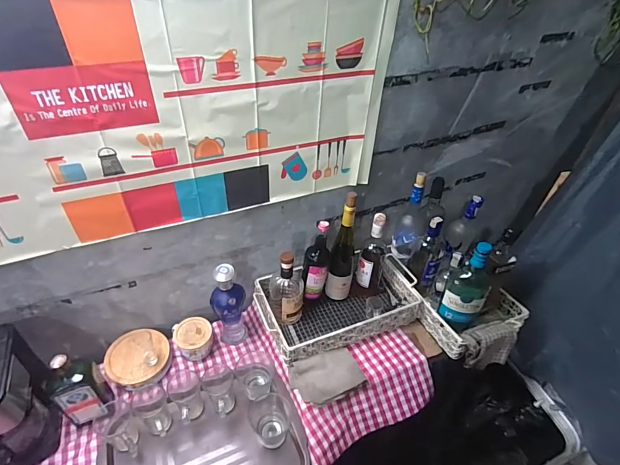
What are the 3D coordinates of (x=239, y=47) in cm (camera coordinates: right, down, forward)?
(-12.9, -33.2, 63.2)

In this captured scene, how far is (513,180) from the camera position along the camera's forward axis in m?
1.269

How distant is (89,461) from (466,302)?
37.17 inches

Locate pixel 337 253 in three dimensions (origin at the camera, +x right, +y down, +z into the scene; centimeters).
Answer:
(7.1, 5.9, 94.1)

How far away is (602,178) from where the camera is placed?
0.858 meters

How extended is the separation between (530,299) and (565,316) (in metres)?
0.097

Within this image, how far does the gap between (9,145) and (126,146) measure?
0.176 metres

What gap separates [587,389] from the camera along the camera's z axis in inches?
36.00

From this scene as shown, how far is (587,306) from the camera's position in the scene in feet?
2.953

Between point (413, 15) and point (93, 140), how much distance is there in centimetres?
67.1

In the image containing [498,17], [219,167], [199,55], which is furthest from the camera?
[498,17]

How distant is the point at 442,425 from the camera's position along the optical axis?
132.8 cm

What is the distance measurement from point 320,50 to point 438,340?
2.488 feet

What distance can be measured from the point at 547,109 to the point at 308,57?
830 mm

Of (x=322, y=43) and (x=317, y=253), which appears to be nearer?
(x=322, y=43)

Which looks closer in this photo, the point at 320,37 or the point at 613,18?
the point at 320,37

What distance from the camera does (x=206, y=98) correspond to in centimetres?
66.0

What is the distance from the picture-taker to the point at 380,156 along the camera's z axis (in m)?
0.932

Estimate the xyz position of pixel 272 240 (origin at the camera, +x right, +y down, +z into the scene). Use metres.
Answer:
(-0.103, 0.024, 0.941)

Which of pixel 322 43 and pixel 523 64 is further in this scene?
pixel 523 64

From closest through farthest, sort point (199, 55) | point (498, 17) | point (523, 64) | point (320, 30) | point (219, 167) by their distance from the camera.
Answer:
point (199, 55), point (320, 30), point (219, 167), point (498, 17), point (523, 64)

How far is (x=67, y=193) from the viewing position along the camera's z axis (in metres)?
0.642

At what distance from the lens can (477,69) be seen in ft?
2.966
